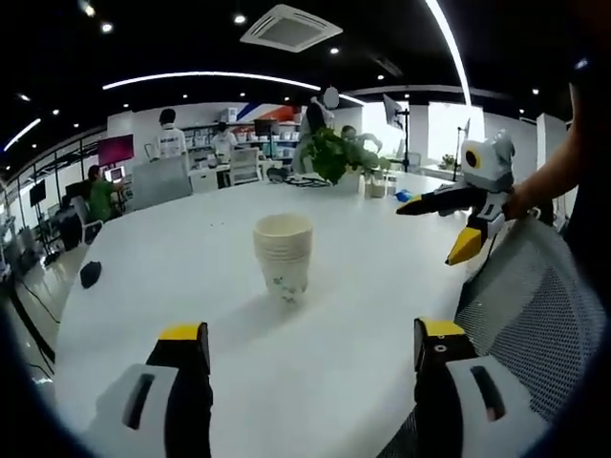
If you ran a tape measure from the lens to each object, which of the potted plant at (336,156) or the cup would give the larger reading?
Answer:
The potted plant
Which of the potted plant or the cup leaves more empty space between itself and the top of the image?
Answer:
The cup
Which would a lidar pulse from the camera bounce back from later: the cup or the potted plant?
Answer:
The potted plant
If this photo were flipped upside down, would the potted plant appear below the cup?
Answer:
Yes
